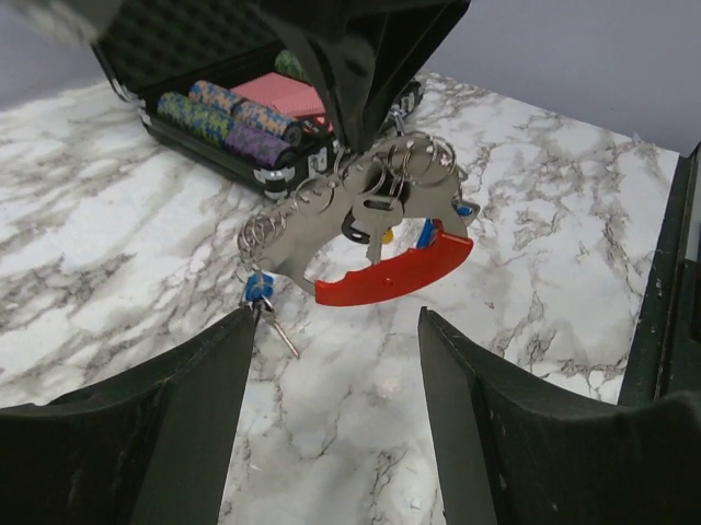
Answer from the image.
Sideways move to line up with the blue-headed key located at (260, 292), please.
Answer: left 6.1 centimetres
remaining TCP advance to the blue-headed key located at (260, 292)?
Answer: 10.3 centimetres
